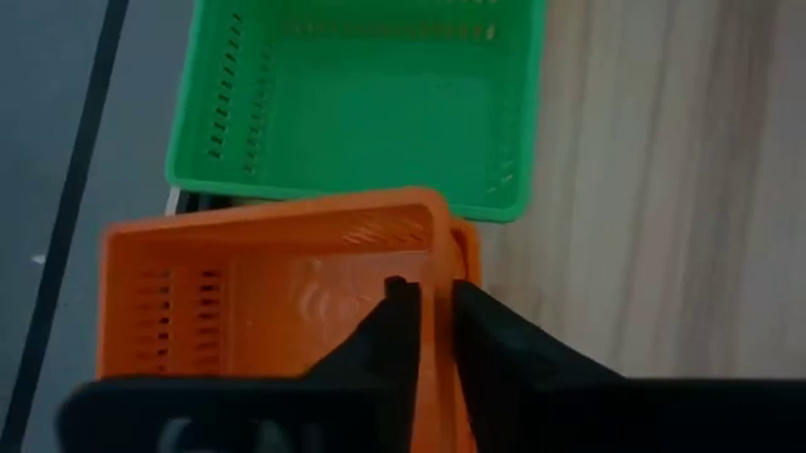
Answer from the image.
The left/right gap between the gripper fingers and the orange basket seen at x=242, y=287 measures 3.0 inches to the left.
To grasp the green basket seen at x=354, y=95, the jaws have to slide left.
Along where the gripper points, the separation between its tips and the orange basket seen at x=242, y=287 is 1.9 inches.
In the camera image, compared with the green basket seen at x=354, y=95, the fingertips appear lower.
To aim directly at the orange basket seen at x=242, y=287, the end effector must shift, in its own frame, down.
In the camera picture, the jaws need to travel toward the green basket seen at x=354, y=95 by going up.
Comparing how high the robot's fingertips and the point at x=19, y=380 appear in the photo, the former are higher.
